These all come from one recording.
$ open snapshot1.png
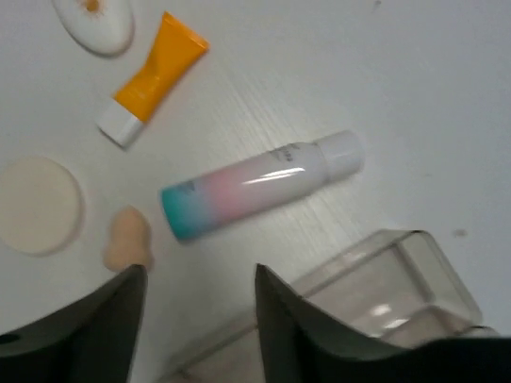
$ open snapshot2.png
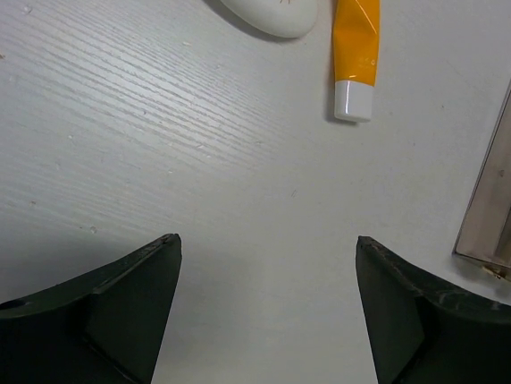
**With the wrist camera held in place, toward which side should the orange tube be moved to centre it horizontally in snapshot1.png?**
right

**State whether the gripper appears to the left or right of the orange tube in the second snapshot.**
left

